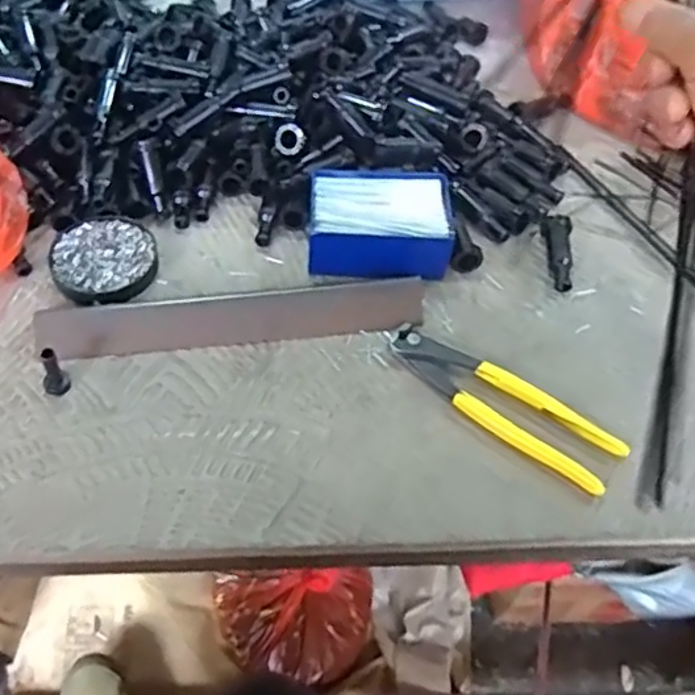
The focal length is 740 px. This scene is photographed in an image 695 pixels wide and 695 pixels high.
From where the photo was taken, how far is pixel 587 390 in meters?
0.559

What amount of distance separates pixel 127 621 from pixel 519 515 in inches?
30.99

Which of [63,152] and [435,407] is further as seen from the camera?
[63,152]

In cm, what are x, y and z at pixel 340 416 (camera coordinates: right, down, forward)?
(-0.7, 4.7, 51.3)

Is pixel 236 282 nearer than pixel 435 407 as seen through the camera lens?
No

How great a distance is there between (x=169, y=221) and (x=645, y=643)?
1035 millimetres

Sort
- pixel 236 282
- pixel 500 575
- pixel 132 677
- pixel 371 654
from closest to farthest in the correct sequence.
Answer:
1. pixel 236 282
2. pixel 500 575
3. pixel 132 677
4. pixel 371 654

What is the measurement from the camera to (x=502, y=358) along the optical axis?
573 mm

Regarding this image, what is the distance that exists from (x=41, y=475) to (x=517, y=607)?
89.8 centimetres

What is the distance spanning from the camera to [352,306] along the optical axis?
55.9cm

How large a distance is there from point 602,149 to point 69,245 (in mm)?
489

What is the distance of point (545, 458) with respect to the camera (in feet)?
1.673

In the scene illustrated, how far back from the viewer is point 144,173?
0.609 metres

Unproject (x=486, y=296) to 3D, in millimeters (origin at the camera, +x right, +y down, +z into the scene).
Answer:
(106, -41, 598)

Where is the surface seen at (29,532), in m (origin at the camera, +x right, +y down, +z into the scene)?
(-0.196, 0.114, 0.441)

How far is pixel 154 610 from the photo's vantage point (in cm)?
108.6

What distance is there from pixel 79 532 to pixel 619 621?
39.90 inches

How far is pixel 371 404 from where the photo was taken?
0.524 m

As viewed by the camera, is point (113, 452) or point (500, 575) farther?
point (500, 575)

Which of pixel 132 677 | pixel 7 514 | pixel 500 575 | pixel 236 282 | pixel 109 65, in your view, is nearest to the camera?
pixel 7 514

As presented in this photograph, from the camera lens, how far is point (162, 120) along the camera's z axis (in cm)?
61.3

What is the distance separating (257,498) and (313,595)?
686mm

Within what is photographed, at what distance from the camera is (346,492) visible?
1.573ft
